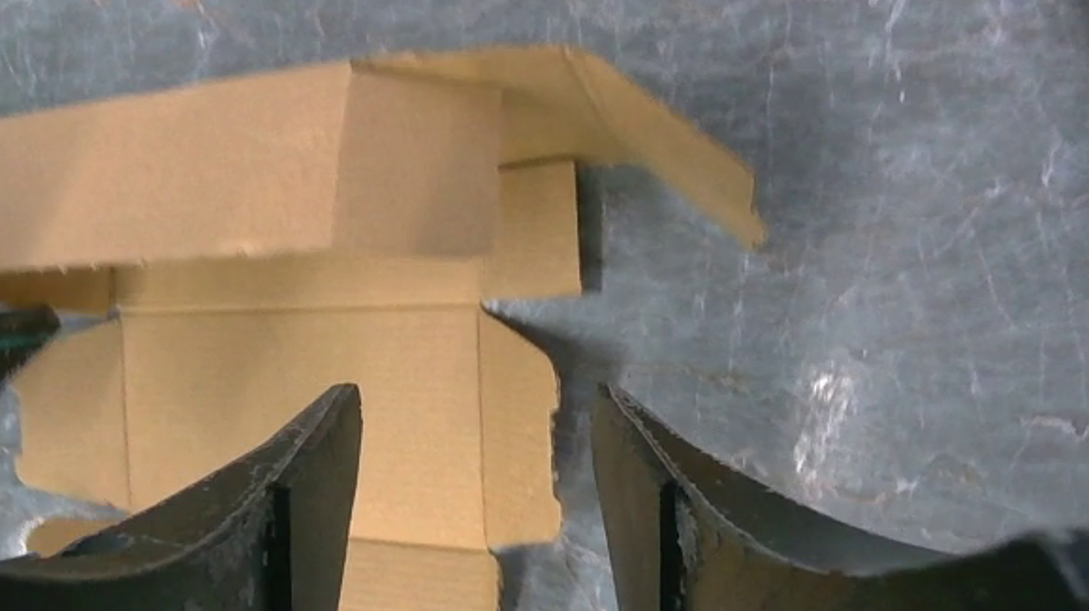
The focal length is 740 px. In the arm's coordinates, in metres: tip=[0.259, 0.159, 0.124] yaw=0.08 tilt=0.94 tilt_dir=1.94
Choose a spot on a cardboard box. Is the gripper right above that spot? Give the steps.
Cardboard box: pixel (284, 230)
Where the gripper would land: (592, 363)
Offset right in the picture ≈ -0.051 m
Offset up in the picture ≈ 0.037 m
Picture right, in the arm's axes = (cos(yaw), sin(yaw)) = (cos(0.08), sin(0.08)) = (0.997, 0.080)
Picture up, in the arm's axes = (-sin(yaw), cos(yaw)) = (-0.080, 0.997)
Move = offset right × picture right + offset up × picture up = -0.051 × (0.997, 0.080) + 0.037 × (-0.080, 0.997) = (-0.054, 0.033) m
Target = tip + move = (0.259, 0.159) + (-0.054, 0.033) = (0.205, 0.192) m
Length of the move = √((-0.054)² + 0.033²) = 0.063 m
Lined up (within 0.02 m)? 0.063 ≥ 0.02, so no
